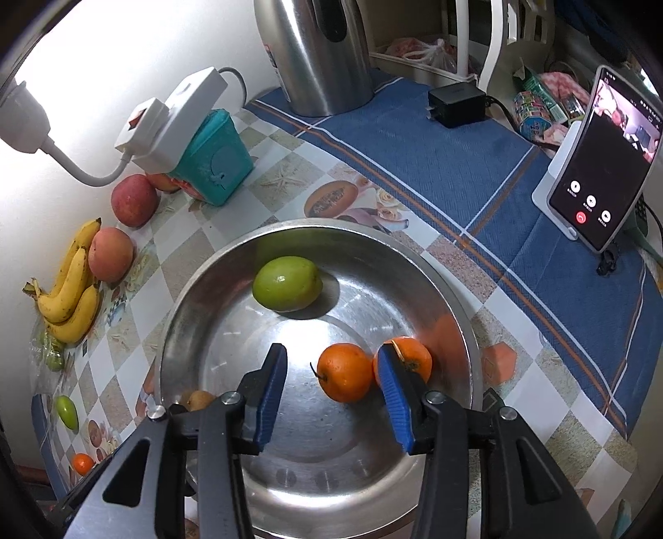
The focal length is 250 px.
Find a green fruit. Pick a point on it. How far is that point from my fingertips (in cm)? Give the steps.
Where the fingertips would meet: at (332, 355), depth ≈ 12.9 cm
Green fruit: at (289, 283), depth ≈ 16.6 cm
Forward = object depth - fingertip depth = 16.6 - 12.9 = 3.7 cm
Right of the fingertips ≈ -2.8 cm
Down from the fingertips ≈ -3.8 cm
Distance = √(forward² + right² + down²) = √(3.7² + (-2.8)² + (-3.8)²) = 6.0 cm
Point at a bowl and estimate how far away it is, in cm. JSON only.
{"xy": [332, 474], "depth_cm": 14.4}
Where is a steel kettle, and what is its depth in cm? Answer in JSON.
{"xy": [321, 75], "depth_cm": 23.1}
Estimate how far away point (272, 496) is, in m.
0.14
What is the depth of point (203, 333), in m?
0.19
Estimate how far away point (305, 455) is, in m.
0.15
